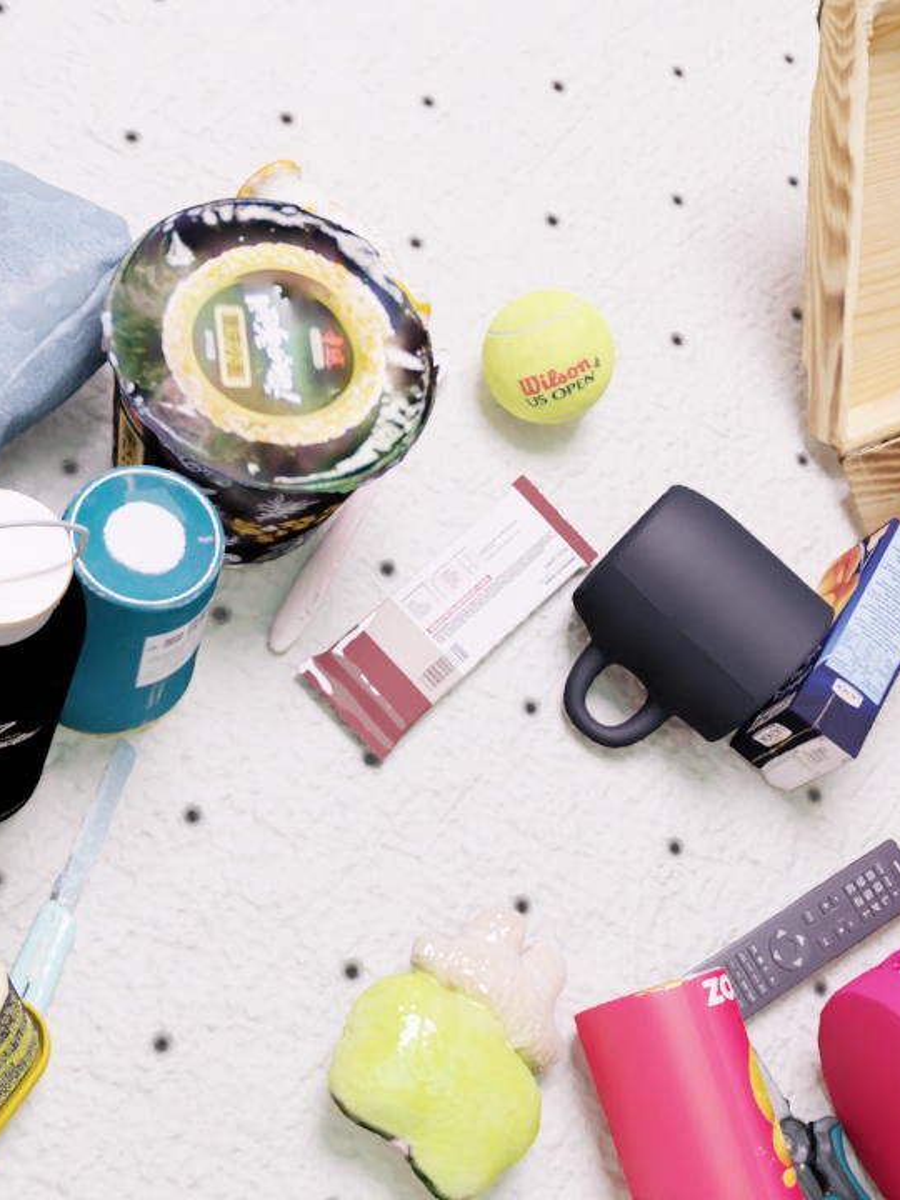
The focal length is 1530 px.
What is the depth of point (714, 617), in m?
0.667
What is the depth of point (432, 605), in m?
0.704
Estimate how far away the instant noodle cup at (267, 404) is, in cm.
65.8
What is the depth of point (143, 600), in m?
0.563
